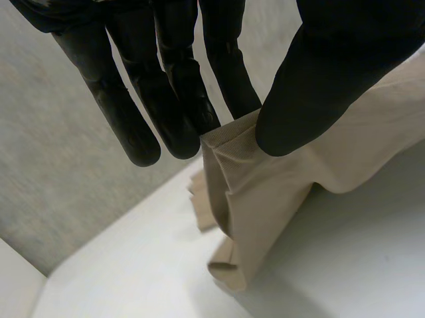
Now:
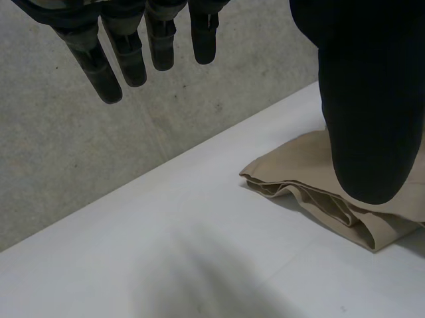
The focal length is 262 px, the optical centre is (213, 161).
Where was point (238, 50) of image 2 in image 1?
[264, 30]
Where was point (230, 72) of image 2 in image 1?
[258, 54]
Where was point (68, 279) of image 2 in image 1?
[151, 258]
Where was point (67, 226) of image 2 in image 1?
[137, 215]
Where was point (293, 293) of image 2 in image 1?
[344, 253]
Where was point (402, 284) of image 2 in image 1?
out of view
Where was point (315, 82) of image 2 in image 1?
hidden
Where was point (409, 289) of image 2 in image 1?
out of view
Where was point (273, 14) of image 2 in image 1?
out of view
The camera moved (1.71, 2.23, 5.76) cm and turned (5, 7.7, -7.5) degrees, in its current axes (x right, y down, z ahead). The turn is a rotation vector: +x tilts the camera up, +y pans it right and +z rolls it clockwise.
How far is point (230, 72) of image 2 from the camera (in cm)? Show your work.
Match in image 1: (258, 54)
Lens distortion: small
Corrected for the turn = (258, 54) rotated by (-5, -7.7, 7.5) degrees = (233, 85)
Parallax in y = 85 - 72 = 13 px
Pixels from centre = 85 - 161 = -76 px
Depth = (focal length · move down - pixels from centre · move ahead) / parallax = (262 · 2.23 - (-76) · 5.76) / 13 = (584.26 - (-437.76)) / 13 = 1022.02 / 13 = 78.6 cm
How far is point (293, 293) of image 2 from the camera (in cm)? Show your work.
Match in image 1: (344, 253)
Lens distortion: small
Corrected for the turn = (344, 253) rotated by (-5, -7.7, 7.5) degrees = (292, 288)
Parallax in y = 288 - 293 = -5 px, too small to triangulate
Estimated depth ≈ 27.1 cm
